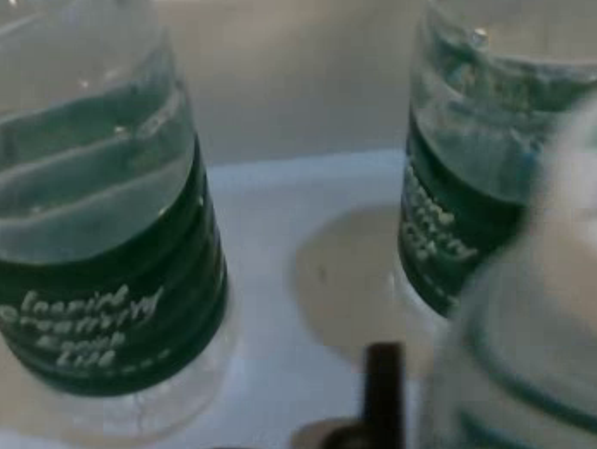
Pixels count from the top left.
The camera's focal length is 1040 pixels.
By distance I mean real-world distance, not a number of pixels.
how far between point [358, 286] and point [64, 303]
Tell me briefly.
=> 11.5 cm or so.
Any idea how far point [350, 69] is from point [355, 377]? Tell me briefly.
=> Looks like 9.2 cm.
dist point [107, 49] to point [561, 30]? Tell me briefly.
=> My estimate is 8.4 cm.
What's the depth of point [358, 286] in this frame? Tell me briefly.
=> Close to 32.2 cm.
